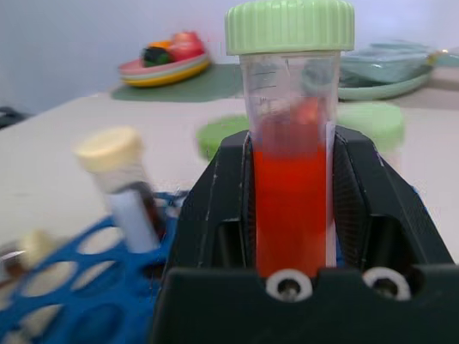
(1) Tell me if the cream cap at <114, 147> would slide into a 1.5 cm opening without touching the sides.
Solution: no
(2) the depth at the cream cap at <114, 147>? Round it.
Solution: 17 cm
